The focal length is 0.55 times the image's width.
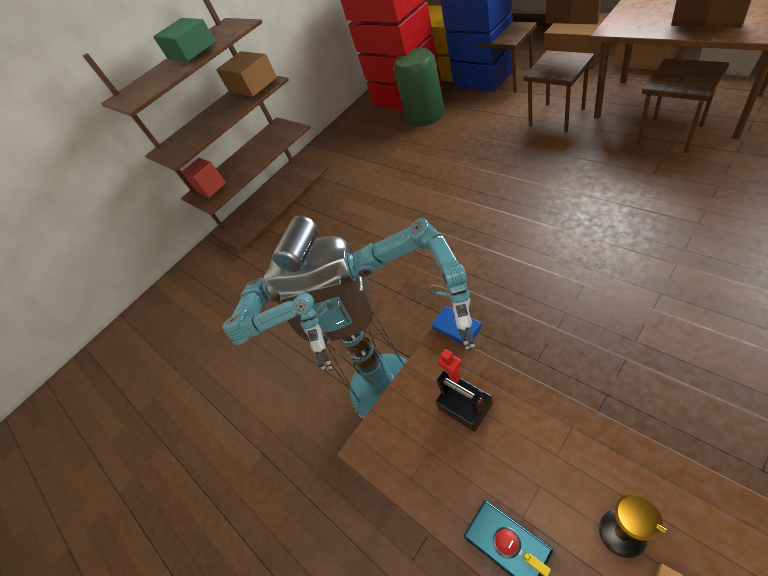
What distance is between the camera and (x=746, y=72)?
3844mm

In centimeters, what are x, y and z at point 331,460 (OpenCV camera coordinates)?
(-34.1, 112.2, 280.4)

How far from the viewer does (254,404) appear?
3.22m

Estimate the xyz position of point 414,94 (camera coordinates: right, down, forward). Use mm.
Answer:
(319, -2025, 4513)

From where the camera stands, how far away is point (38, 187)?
11.247ft

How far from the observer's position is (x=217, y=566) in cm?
260.5

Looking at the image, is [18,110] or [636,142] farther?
[636,142]

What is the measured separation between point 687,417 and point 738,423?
231 mm

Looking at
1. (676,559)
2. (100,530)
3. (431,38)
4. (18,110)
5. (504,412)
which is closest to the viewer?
(676,559)

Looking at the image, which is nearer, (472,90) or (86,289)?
(86,289)

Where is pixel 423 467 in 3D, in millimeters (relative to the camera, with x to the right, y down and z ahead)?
(171, 776, 1864)

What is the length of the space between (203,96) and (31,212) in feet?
5.83

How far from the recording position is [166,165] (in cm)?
356.4

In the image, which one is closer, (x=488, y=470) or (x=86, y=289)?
(x=488, y=470)

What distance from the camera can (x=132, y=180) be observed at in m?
3.93

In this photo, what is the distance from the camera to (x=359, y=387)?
9.055 feet

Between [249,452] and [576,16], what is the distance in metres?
4.34

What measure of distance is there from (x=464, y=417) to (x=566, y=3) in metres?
3.64

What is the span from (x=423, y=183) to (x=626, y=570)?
3.41 m

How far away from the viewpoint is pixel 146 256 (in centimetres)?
427.9

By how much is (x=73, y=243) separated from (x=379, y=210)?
2714 millimetres

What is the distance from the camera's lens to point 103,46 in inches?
134.19

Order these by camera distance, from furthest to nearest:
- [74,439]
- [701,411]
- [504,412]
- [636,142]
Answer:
[636,142] > [74,439] > [701,411] > [504,412]
